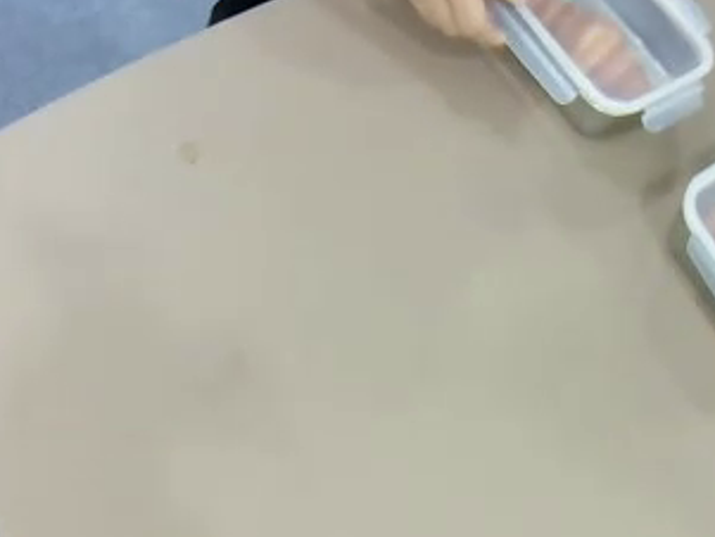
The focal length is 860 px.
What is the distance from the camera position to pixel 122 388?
596mm

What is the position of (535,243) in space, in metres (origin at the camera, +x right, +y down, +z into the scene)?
(0.136, -0.020, 0.652)

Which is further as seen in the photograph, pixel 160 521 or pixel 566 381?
pixel 566 381

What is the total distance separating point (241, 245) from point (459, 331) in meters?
0.172

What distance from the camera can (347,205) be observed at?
65.2 cm

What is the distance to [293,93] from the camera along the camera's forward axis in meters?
0.688

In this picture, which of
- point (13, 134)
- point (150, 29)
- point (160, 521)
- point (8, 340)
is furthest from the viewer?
point (150, 29)

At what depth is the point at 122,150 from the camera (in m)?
0.660

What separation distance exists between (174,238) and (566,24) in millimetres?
371

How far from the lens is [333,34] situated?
712mm

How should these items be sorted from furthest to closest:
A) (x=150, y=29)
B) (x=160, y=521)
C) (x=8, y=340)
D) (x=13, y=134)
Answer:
(x=150, y=29)
(x=13, y=134)
(x=8, y=340)
(x=160, y=521)

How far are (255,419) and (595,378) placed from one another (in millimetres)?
250

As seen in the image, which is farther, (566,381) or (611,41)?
(611,41)

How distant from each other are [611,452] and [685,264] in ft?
0.549

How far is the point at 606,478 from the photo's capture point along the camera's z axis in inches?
23.19

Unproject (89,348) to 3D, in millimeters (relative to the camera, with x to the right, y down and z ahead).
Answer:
(-195, 55, 605)

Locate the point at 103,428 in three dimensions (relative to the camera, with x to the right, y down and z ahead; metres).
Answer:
(-0.180, 0.111, 0.584)

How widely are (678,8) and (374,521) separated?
48.6 cm

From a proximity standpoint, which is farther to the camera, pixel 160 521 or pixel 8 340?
pixel 8 340

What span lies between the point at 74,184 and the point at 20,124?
79 mm

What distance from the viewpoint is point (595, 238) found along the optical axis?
2.157ft

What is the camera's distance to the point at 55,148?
26.06 inches

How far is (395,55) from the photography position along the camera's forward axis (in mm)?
707
